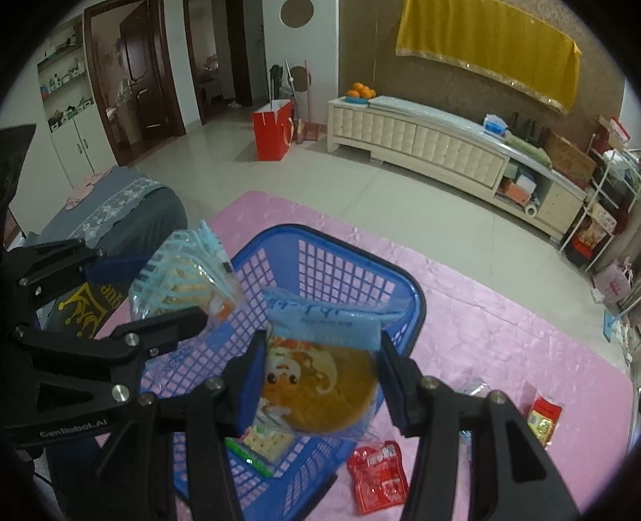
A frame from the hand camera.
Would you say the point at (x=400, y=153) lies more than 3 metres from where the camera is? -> no
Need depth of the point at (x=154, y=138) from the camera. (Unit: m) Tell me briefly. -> I'd say 2.31 metres.
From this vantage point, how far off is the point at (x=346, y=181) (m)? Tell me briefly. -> Depth: 1.33 metres.
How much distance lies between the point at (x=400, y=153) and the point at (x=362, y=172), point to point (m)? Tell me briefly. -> They're about 0.28 metres apart.
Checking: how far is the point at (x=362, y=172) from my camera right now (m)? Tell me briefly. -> 1.40 metres, roughly.
